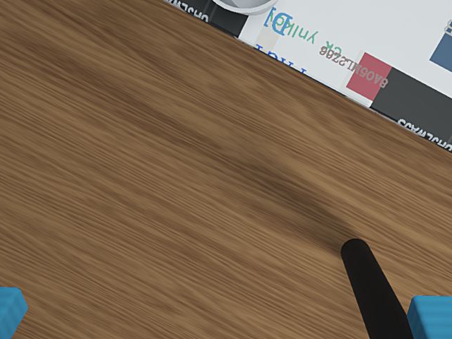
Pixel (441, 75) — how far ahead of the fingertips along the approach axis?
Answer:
about 0.325 m
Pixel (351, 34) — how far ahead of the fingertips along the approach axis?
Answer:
about 0.343 m
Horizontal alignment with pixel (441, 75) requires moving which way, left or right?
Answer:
right
